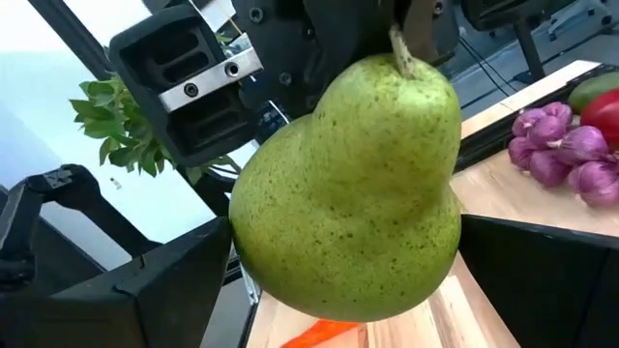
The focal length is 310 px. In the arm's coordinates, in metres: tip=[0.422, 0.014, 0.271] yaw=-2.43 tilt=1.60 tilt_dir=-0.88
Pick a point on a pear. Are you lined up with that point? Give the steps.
Pear: at (353, 193)
Spot straight below the gripper: (346, 226)
Offset right in the image: about 0.012 m
Offset up in the image: about -0.022 m (measured parallel to the ground, though from here the point appears above the landing spot)
Image right, in the arm's axes = (cos(yaw), sin(yaw)) = (cos(-2.43), sin(-2.43)) = (-0.757, -0.653)
Image up, in the arm's axes = (-sin(yaw), cos(yaw)) = (0.653, -0.757)
Move = offset right * image right + offset up * image up = 0.012 * (-0.757, -0.653) + (-0.022) * (0.653, -0.757) = (-0.023, 0.009) m
Goal = tip + move = (0.422, 0.014) + (-0.023, 0.009) = (0.399, 0.023) m
Length of the move = sqrt((-0.023)^2 + 0.009^2) = 0.025 m
Lined up (within 0.02 m)? 0.025 >= 0.02, so no
